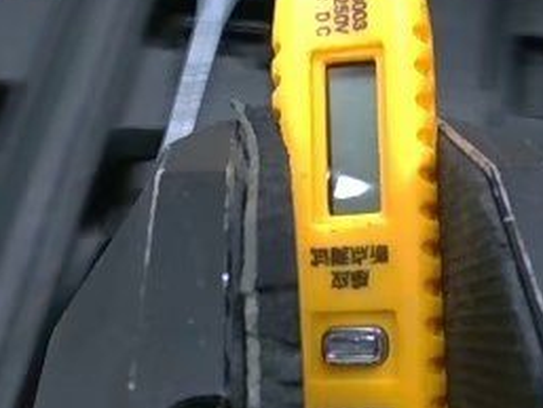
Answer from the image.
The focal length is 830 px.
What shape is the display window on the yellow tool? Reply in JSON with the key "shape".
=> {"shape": "rectangle"}
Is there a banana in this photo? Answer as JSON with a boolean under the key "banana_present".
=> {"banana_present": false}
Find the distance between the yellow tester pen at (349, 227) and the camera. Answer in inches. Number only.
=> 3.2
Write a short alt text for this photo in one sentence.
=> A yellow tester with a small display window is held between dark gripper fingers.
